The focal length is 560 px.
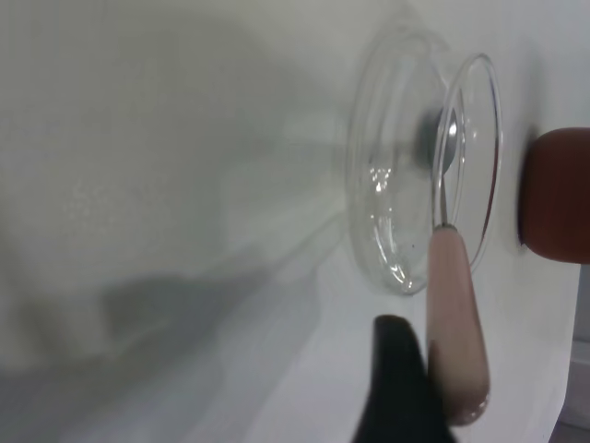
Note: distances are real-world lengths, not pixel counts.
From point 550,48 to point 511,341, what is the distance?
22.8 cm

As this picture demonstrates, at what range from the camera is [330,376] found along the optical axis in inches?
6.76

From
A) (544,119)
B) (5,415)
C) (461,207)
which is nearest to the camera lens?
(5,415)

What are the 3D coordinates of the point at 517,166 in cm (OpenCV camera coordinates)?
(14.1, -4.0, 37.2)

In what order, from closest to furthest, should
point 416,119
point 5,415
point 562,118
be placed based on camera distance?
point 5,415, point 416,119, point 562,118

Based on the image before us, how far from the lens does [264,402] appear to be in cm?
14.2

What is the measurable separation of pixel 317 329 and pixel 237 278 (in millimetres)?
43

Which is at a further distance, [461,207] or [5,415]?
[461,207]

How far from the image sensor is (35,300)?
0.09 meters

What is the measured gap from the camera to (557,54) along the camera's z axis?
471mm

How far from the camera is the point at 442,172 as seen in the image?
23.9cm

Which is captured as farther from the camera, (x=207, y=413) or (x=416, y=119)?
(x=416, y=119)

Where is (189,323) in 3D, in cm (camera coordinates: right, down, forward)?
(-2.3, 1.9, 11.6)

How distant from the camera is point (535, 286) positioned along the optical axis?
1.606 ft

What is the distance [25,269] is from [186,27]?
0.05 meters

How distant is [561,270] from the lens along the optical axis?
0.65 metres

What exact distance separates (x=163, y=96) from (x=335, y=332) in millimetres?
94

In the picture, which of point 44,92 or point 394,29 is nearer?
point 44,92

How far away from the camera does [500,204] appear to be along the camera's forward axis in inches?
13.45

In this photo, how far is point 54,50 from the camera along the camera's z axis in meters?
0.09

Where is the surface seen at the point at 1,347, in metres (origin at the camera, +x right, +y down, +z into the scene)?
(-0.043, 0.017, 0.082)

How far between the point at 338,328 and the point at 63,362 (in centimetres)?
9.7
